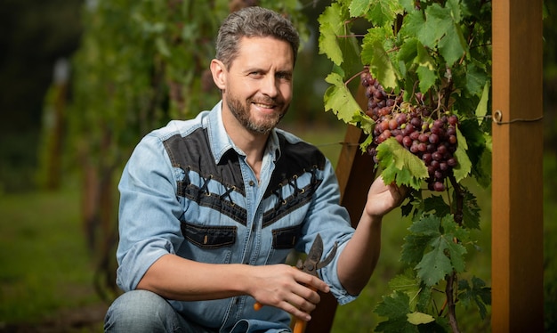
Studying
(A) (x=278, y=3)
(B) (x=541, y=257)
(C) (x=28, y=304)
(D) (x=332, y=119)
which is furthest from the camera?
(D) (x=332, y=119)

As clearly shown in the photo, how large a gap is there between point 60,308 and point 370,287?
2.88 meters

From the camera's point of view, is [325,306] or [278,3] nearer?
[325,306]

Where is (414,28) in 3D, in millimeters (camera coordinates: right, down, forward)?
(350, -355, 2066)

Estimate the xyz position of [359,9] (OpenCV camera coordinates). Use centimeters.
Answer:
(23, -45, 228)

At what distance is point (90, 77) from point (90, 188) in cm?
155

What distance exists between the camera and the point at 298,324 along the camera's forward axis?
8.39 ft

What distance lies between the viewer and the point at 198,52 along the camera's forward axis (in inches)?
188

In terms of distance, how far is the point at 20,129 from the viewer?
33.2 meters

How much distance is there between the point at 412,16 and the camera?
81.6 inches

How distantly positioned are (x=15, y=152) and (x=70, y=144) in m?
16.6

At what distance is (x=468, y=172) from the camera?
2.12 metres

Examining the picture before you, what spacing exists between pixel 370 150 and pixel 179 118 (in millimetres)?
2548

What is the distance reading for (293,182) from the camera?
279 centimetres

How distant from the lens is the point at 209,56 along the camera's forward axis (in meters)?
4.64

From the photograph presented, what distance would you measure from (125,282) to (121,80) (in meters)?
5.05

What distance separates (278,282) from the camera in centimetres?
221

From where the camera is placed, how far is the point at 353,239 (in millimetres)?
2457

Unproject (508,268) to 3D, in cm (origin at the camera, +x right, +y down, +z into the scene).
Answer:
(56, 25, 194)

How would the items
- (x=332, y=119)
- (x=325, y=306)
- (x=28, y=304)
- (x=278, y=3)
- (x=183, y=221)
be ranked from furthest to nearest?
(x=332, y=119), (x=28, y=304), (x=278, y=3), (x=325, y=306), (x=183, y=221)

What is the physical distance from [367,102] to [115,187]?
9698 mm

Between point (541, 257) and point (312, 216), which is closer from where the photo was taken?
point (541, 257)

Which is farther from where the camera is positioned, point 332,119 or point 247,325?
point 332,119
